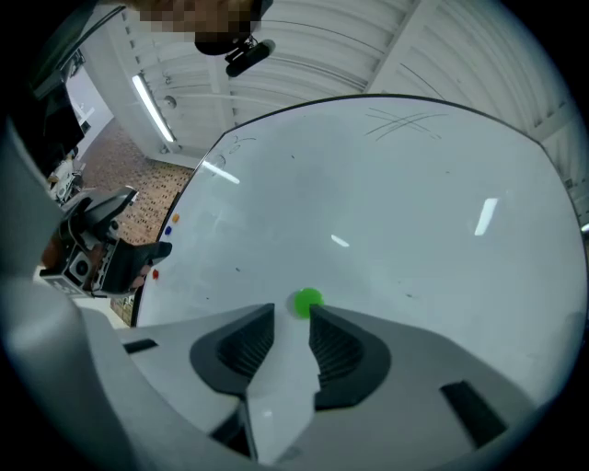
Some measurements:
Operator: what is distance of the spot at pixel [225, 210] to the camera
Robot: 9.5in
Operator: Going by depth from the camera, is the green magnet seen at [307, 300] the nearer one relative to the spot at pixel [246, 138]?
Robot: yes
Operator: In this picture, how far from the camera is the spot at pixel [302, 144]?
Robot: 9.2in
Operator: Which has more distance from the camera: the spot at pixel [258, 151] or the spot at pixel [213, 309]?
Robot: the spot at pixel [258, 151]
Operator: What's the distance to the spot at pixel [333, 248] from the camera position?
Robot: 5.6in
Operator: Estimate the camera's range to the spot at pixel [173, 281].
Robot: 9.2in
